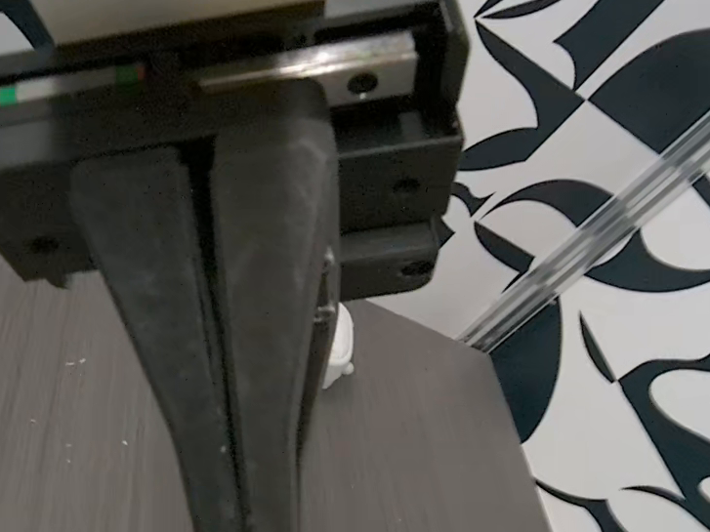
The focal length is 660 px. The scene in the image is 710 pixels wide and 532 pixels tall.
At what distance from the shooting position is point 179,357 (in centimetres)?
10.8

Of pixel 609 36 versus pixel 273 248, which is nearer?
pixel 273 248

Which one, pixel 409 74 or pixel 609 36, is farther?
pixel 609 36

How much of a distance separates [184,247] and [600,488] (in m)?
0.73

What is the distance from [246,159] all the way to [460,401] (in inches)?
27.23

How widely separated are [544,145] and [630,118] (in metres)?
0.09

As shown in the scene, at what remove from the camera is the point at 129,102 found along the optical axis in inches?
4.95

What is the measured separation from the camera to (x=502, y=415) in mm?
818

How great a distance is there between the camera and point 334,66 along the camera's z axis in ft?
0.43

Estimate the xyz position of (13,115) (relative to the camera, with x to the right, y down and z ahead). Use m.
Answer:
(-0.068, -0.028, 0.124)

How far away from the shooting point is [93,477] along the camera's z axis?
411 millimetres

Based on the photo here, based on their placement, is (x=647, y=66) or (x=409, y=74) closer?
(x=409, y=74)

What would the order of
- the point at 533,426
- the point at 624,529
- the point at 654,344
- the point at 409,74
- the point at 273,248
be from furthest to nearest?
the point at 533,426 → the point at 654,344 → the point at 624,529 → the point at 409,74 → the point at 273,248

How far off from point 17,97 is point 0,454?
1.082 ft

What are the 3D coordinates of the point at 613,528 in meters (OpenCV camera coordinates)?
(0.264, 0.261, 0.717)

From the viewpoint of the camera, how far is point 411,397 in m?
0.72

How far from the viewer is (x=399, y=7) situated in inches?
5.25

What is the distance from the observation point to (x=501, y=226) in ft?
2.78

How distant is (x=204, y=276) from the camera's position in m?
0.12

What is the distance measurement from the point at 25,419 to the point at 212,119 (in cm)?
36.4

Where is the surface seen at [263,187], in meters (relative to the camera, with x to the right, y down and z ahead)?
(-0.017, -0.013, 0.117)

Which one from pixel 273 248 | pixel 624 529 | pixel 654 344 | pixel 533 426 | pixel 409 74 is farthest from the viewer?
pixel 533 426

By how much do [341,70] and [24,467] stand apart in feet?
1.19
